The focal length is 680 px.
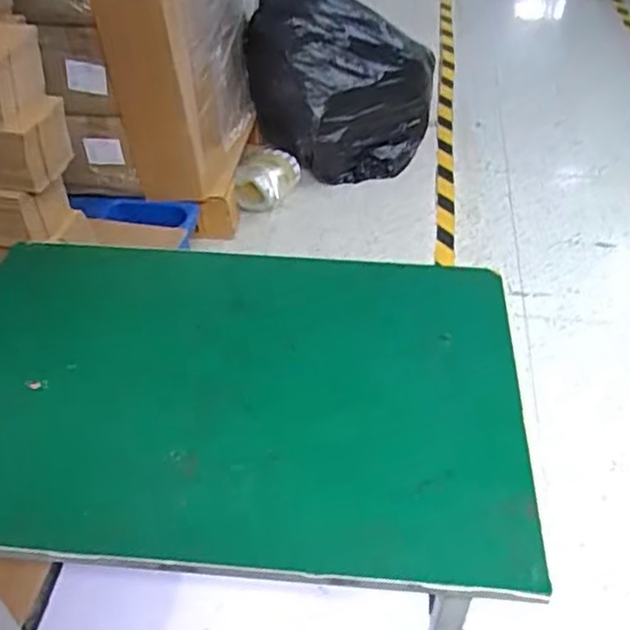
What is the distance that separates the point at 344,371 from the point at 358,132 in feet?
4.054

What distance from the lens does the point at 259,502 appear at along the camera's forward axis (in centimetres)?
56.3

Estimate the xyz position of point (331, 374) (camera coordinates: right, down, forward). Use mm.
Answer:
(16, 57, 652)

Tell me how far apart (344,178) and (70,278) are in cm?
110.8

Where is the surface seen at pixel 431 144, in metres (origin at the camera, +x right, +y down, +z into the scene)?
(0.326, -0.476, 1.874)

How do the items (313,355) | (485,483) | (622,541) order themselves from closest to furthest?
(485,483) → (313,355) → (622,541)

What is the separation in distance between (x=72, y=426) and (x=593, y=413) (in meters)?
0.979

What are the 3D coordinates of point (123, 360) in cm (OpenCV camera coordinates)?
(-19.6, 4.7, 69.7)

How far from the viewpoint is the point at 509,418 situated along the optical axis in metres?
0.639

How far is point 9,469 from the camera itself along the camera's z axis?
61.3 centimetres

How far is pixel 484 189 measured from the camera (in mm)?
1766

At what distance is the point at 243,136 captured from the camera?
169.2cm

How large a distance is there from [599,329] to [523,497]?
97.7 cm

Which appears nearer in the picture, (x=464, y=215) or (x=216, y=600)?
(x=216, y=600)

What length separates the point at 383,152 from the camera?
5.976 ft

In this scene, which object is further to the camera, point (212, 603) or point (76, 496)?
point (212, 603)

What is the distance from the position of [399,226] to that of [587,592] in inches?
38.06

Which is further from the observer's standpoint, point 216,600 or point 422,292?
point 216,600

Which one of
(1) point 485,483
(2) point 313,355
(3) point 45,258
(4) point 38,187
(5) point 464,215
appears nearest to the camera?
(1) point 485,483

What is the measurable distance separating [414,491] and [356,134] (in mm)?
1342

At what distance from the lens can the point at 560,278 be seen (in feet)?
5.106

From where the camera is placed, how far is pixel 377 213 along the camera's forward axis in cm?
175.6

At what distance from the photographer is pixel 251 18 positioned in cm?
165.5
